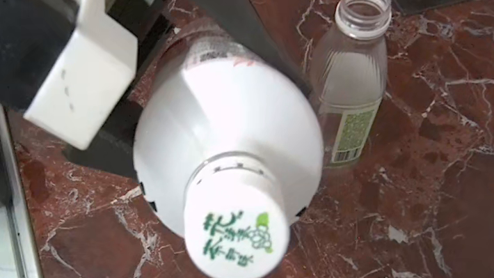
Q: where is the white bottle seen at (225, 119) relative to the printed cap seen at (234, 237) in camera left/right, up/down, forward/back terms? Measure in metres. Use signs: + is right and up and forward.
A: -0.003, 0.033, 0.030
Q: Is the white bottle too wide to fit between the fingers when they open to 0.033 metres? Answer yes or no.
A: yes
